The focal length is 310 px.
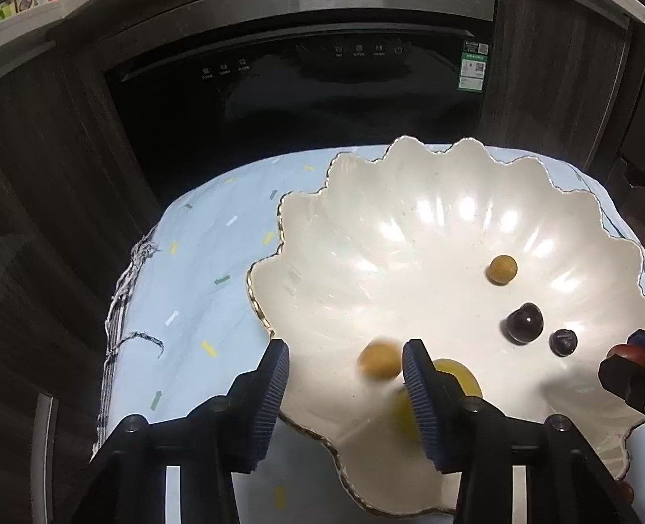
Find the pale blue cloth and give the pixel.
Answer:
(191,289)

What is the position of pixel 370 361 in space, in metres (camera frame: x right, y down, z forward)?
(0.028, 0.059, 0.173)

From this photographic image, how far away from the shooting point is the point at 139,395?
17.9cm

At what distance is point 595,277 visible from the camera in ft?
0.565

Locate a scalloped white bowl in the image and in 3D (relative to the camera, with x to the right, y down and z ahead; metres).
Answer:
[448,230], at (0.106, -0.027, 0.242)

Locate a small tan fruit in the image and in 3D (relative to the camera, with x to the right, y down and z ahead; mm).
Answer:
(379, 362), at (33, 59, 170)

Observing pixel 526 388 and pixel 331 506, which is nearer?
pixel 331 506

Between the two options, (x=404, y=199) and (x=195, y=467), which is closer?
(x=195, y=467)

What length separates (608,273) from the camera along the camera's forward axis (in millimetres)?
162

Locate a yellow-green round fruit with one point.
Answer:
[463,378]

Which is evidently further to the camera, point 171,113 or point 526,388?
point 171,113

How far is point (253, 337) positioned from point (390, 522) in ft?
0.502

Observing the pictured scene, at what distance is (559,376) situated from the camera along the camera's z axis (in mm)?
153

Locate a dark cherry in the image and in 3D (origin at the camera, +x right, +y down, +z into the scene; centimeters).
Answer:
(524, 322), at (13.1, 3.9, 16.5)

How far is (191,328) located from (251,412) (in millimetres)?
159

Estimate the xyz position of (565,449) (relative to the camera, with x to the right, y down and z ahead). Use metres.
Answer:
(0.061, 0.048, 0.047)

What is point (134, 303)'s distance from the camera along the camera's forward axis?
0.230 m

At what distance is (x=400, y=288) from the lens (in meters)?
0.217

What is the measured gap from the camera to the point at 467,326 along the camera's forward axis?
192 mm

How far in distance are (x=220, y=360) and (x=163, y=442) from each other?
5.31 inches

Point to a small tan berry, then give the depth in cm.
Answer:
(501, 269), 19.9 cm

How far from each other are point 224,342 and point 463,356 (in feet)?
0.542

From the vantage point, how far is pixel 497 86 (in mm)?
367
